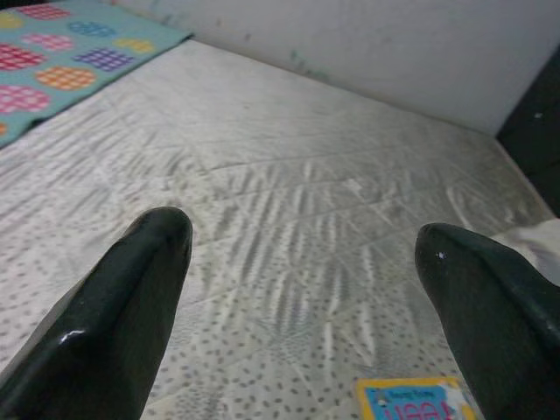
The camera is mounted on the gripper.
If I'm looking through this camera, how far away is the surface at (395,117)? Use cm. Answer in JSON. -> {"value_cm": 126.9}
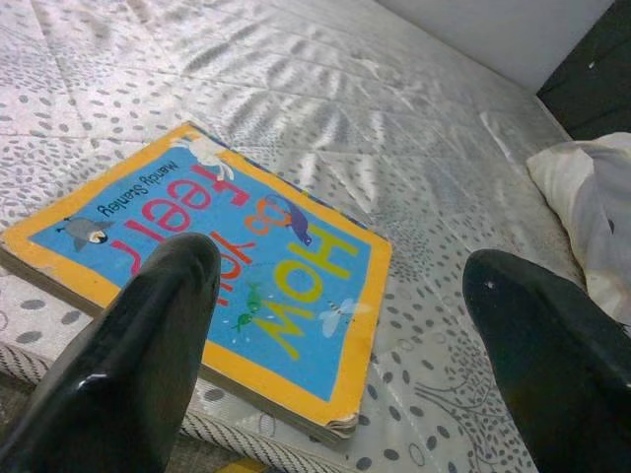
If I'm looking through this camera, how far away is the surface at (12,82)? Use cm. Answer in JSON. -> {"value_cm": 27.3}
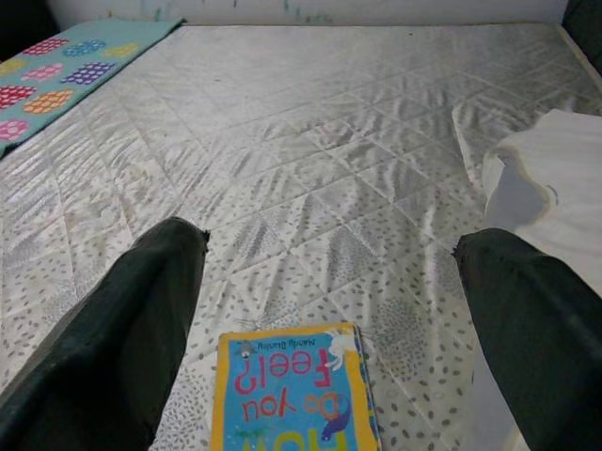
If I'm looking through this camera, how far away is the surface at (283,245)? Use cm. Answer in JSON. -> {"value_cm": 58.5}
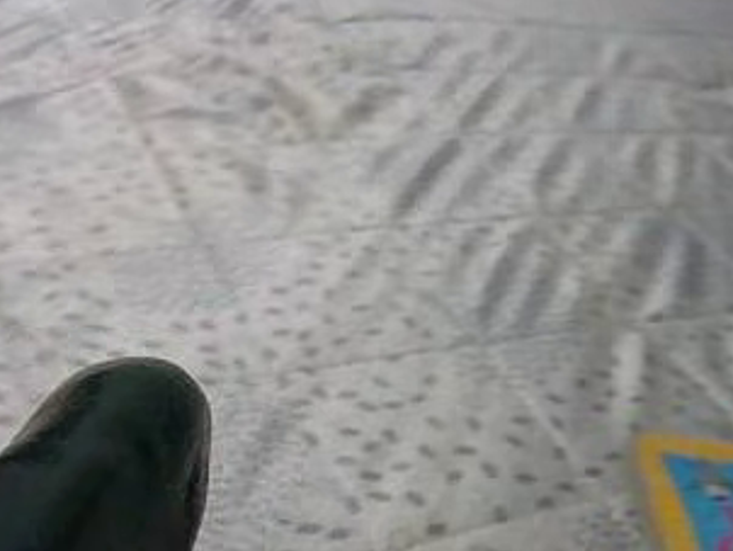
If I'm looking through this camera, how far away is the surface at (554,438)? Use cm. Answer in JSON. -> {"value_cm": 41.8}
